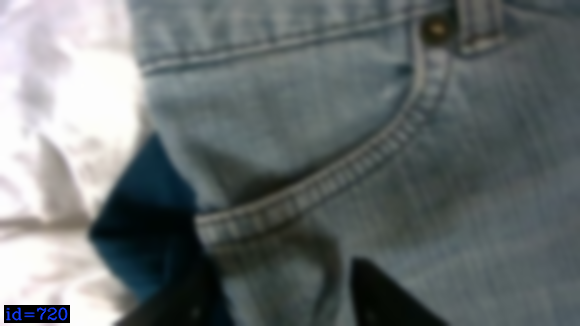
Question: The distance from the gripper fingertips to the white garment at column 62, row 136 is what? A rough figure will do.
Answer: About 9 centimetres from the white garment at column 62, row 136.

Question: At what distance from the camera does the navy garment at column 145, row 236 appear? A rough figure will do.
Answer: Close to 10 centimetres.

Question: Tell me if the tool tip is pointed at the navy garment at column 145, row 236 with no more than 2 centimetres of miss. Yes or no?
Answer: no

